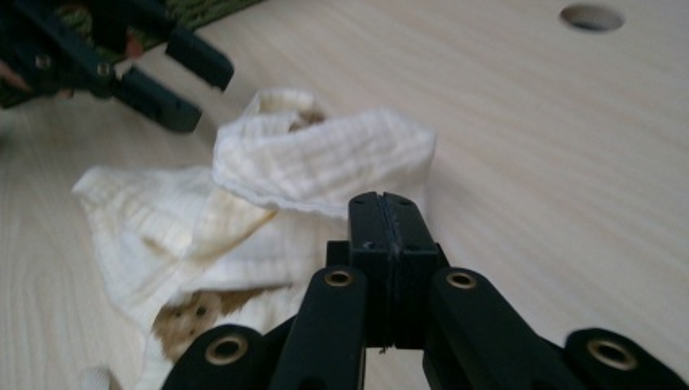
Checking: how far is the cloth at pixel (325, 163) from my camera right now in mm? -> 167
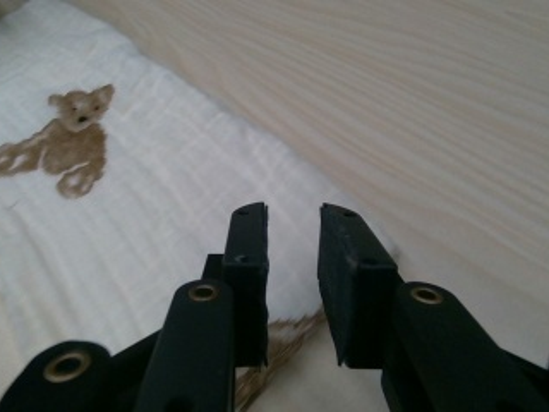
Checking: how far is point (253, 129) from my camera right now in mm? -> 202
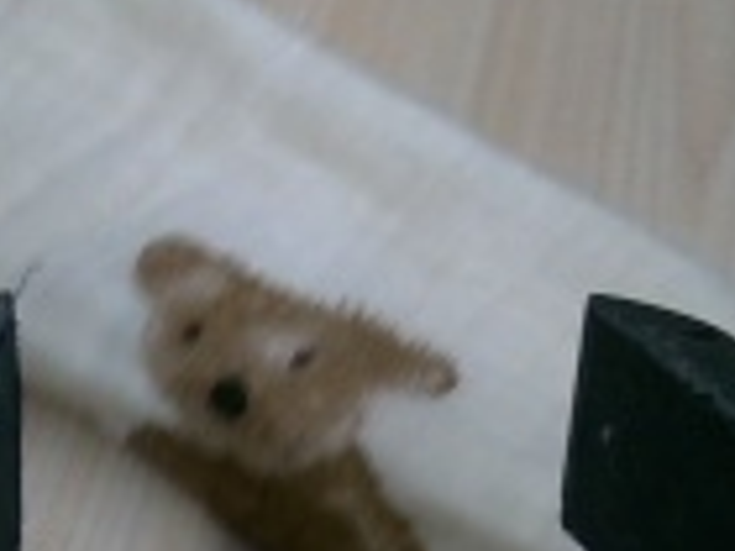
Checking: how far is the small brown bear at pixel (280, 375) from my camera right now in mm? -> 160
